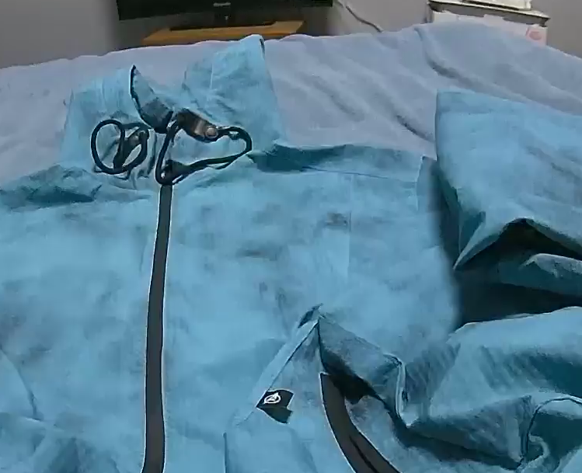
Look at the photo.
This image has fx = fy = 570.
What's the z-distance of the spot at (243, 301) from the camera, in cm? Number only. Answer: 47.9
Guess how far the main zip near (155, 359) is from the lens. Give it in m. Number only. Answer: 0.418
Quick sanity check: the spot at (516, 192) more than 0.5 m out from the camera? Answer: no
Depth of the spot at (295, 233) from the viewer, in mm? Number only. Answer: 570
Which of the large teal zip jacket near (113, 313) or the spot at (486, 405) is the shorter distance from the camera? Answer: spot at (486, 405)
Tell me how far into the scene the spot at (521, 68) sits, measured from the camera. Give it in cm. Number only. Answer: 91.7
